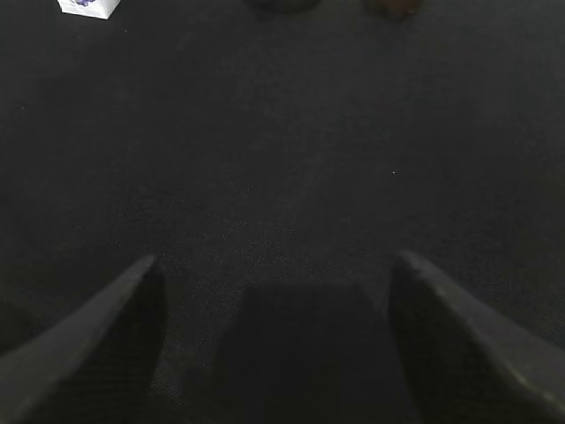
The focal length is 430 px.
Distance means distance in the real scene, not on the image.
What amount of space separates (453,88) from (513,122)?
0.138ft

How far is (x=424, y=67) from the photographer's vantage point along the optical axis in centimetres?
29.3

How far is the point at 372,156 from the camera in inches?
10.22

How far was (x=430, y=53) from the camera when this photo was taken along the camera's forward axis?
299 mm

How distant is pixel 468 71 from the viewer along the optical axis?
0.947 feet

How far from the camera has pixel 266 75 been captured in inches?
11.80

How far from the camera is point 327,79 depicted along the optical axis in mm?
294

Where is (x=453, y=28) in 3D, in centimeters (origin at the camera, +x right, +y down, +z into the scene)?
(12.0, -11.9, 31.0)

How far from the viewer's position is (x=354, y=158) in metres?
0.260

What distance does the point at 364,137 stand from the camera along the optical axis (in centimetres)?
26.7

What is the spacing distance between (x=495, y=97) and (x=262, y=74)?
15.2cm

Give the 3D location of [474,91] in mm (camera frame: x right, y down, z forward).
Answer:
(122, -67, 279)

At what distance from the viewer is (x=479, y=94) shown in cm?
27.7

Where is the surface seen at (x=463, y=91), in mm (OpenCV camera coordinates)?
(115, -67, 280)
